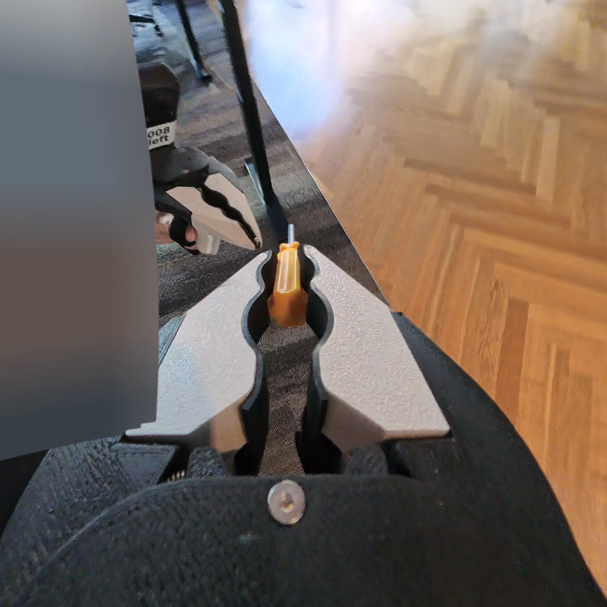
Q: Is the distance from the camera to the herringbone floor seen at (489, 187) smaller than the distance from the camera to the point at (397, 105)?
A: yes
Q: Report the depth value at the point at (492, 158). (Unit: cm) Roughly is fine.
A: 154cm
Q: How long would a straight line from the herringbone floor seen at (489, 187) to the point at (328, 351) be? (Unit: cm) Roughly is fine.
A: 170cm
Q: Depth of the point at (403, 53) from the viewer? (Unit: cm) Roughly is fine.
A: 196cm
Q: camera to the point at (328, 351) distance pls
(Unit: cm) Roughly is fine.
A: 8cm
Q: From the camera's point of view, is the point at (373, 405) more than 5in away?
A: no
